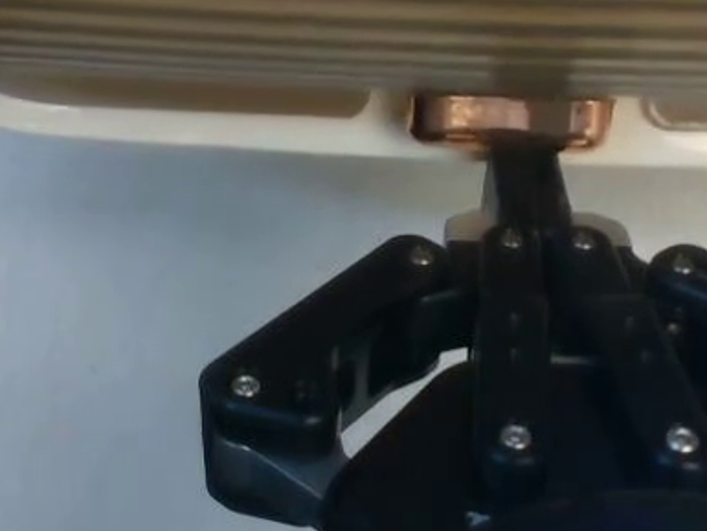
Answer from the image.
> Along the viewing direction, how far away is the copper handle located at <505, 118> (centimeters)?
24.8 centimeters
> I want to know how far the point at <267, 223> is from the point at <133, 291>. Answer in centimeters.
5.9 centimeters
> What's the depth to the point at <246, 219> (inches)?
16.4 inches
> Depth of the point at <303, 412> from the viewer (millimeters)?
161 millimeters
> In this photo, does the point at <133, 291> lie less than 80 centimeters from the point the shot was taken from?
Yes
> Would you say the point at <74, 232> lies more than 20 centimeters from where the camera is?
Yes
